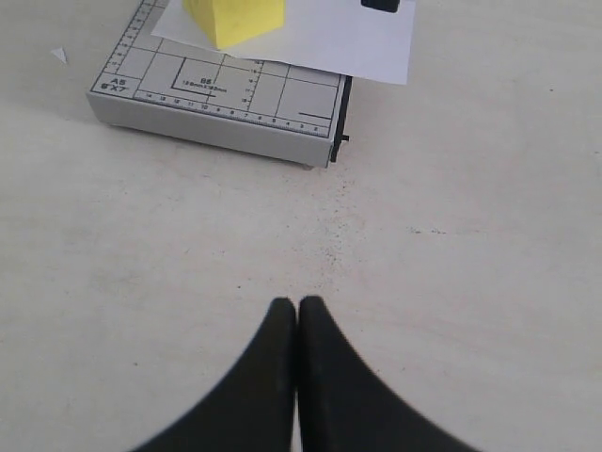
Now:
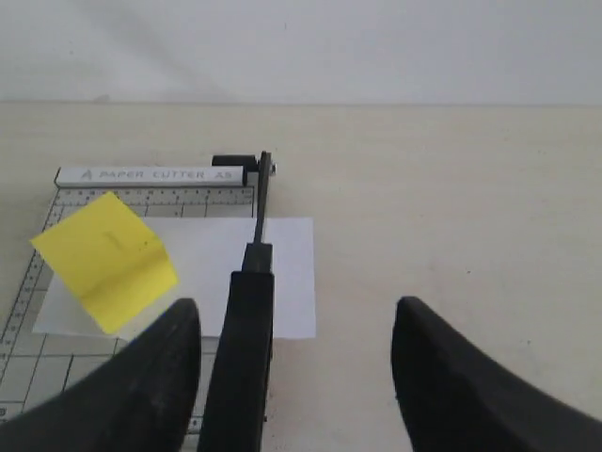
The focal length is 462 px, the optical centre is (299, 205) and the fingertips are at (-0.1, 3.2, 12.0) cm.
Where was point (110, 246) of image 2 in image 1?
out of view
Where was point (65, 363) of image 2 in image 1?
[178, 62]
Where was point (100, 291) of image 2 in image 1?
out of view
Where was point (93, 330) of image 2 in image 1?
[204, 44]
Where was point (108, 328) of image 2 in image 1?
[220, 43]
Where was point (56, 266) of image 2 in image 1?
out of view
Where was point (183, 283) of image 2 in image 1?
[288, 28]
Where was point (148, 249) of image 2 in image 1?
out of view
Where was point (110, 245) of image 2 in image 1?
out of view
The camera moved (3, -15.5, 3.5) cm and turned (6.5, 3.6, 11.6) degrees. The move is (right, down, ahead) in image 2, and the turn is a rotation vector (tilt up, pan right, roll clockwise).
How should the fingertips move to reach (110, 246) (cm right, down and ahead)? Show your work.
Same point in image 1: out of view, so can't triangulate
Depth by eye: about 31.0 cm
Right of the camera = (x - centre x) * depth / focal length = (110 - 299) * 31.0 / 462 = -12.7 cm
Down from the camera = (y - centre y) * depth / focal length = (246 - 205) * 31.0 / 462 = 2.8 cm
Offset = (right, down, depth) - fingertips = (-12.7, 2.8, 31.0) - (-0.1, 3.2, 12.0) = (-12.6, -0.4, 19.0) cm
Between the fingers? no
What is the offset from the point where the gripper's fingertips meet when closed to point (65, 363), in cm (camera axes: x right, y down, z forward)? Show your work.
Same point in image 1: (178, 62)
Lens distortion: small
Without the rotation = (178, 62) rotated by (-6.5, -3.6, -11.6) degrees = (129, 145)
Parallax in y = 145 - 363 = -218 px
Pixels from centre = 145 - 205 = -60 px
Depth = (focal length * move down - pixels from centre * move ahead) / parallax = (462 * (-15.5) - (-60) * 3.5) / (-218) = (-7161 - (-210)) / (-218) = -6951 / (-218) = 31.9 cm
Right of the camera: about -16.0 cm
Down from the camera: about 10.8 cm
Offset = (right, down, depth) - fingertips = (-16.0, 10.8, 31.9) - (-0.1, 3.2, 12.0) = (-15.9, 7.6, 19.9) cm
Between the fingers? no
